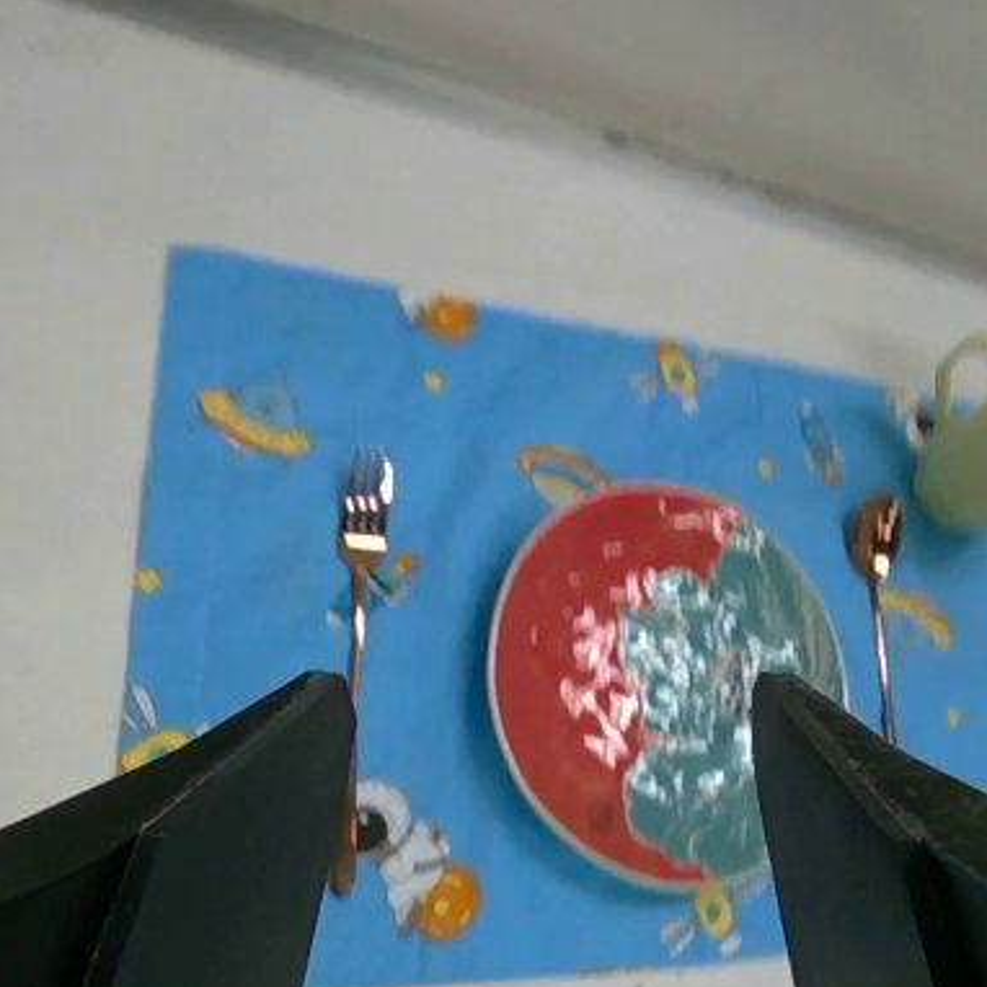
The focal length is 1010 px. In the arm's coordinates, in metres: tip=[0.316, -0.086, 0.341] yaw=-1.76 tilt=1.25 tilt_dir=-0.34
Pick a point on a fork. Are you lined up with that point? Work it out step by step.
Fork: at (365, 502)
Spot straight below the gripper: (253, 851)
Gap right in the picture ≈ 0.038 m
Gap up in the picture ≈ 0.170 m
Picture right, in the arm's axes = (cos(yaw), sin(yaw)) = (cos(-1.76), sin(-1.76)) = (-0.188, -0.982)
Picture up, in the arm's axes = (-sin(yaw), cos(yaw)) = (0.982, -0.188)
Move = gap right · picture right + gap up · picture up = 0.038 · (-0.188, -0.982) + 0.170 · (0.982, -0.188) = (0.160, -0.069) m
Target = tip + move = (0.316, -0.086) + (0.160, -0.069) = (0.476, -0.155) m
Length of the move = √(0.160² + (-0.069)²) = 0.174 m
Lined up (within 0.02 m)? 0.174 ≥ 0.02, so no
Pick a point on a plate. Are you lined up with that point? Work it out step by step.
Plate: at (647, 600)
Spot straight below the gripper: (253, 851)
Gap right in the picture ≈ 0.193 m
Gap up in the picture ≈ 0.136 m
Picture right, in the arm's axes = (cos(yaw), sin(yaw)) = (cos(-1.76), sin(-1.76)) = (-0.188, -0.982)
Picture up, in the arm's axes = (-sin(yaw), cos(yaw)) = (0.982, -0.188)
Move = gap right · picture right + gap up · picture up = 0.193 · (-0.188, -0.982) + 0.136 · (0.982, -0.188) = (0.097, -0.215) m
Target = tip + move = (0.316, -0.086) + (0.097, -0.215) = (0.413, -0.301) m
Length of the move = √(0.097² + (-0.215)²) = 0.236 m
Lined up (within 0.02 m)? 0.236 ≥ 0.02, so no
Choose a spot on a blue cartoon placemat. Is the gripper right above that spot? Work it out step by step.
Blue cartoon placemat: at (505, 412)
Spot straight below the gripper: (253, 851)
Gap right in the picture ≈ 0.111 m
Gap up in the picture ≈ 0.237 m
Picture right, in the arm's axes = (cos(yaw), sin(yaw)) = (cos(-1.76), sin(-1.76)) = (-0.188, -0.982)
Picture up, in the arm's axes = (-sin(yaw), cos(yaw)) = (0.982, -0.188)
Move = gap right · picture right + gap up · picture up = 0.111 · (-0.188, -0.982) + 0.237 · (0.982, -0.188) = (0.212, -0.154) m
Target = tip + move = (0.316, -0.086) + (0.212, -0.154) = (0.528, -0.240) m
Length of the move = √(0.212² + (-0.154)²) = 0.262 m
Lined up (within 0.02 m)? 0.262 ≥ 0.02, so no
